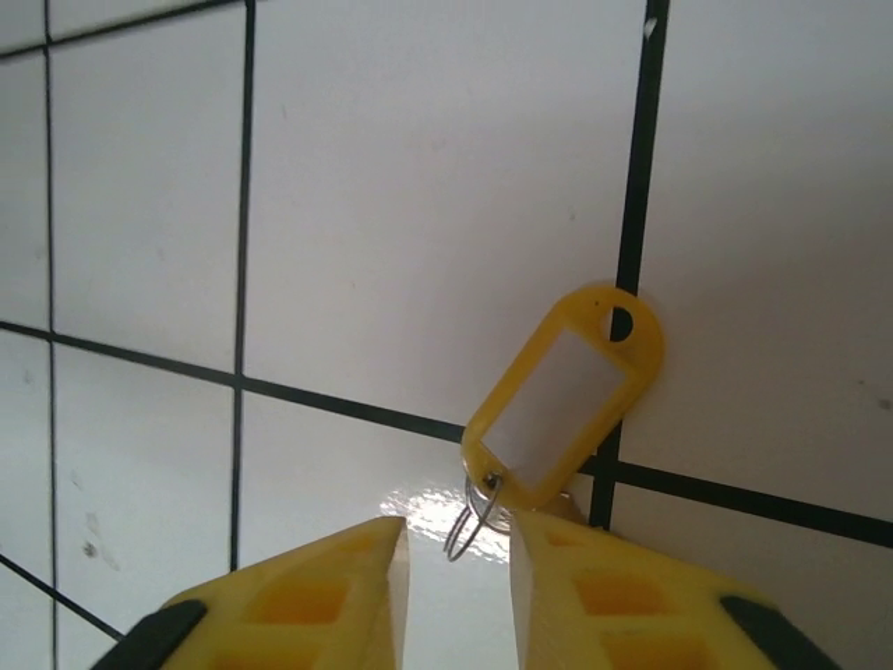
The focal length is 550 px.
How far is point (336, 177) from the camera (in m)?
0.128
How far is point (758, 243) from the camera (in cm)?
8.7
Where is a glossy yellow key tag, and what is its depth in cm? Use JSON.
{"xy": [572, 383], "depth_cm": 10.3}
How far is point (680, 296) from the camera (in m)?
0.093
